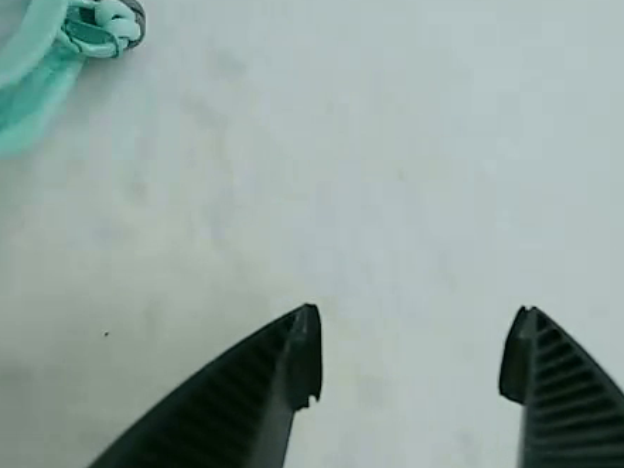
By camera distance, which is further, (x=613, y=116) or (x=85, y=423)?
(x=613, y=116)

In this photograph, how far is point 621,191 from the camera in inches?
9.93

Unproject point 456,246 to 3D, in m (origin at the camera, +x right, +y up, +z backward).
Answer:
(0.053, -0.005, -0.231)

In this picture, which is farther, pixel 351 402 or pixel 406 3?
pixel 406 3

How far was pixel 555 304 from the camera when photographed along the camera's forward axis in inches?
8.90

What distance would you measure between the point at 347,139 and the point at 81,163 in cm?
9.4

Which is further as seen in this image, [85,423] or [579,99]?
[579,99]

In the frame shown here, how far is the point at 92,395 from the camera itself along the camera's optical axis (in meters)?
0.194

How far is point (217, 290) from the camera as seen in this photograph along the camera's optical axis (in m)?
0.213

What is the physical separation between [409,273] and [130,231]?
9.5 centimetres

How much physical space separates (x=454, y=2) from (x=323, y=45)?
6.8 centimetres

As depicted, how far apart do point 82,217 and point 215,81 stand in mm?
71

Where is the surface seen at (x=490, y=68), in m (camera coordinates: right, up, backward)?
(0.076, 0.071, -0.270)

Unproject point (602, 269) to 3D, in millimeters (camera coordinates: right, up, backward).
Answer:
(111, -13, -235)

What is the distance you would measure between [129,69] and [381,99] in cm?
9.5

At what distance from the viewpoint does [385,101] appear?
10.02 inches

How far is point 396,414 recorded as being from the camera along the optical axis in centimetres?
20.3

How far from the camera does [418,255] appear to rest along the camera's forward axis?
0.227 m

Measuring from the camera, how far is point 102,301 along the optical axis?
0.206 m

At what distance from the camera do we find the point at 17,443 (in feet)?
0.611

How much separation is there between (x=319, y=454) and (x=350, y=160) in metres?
0.107
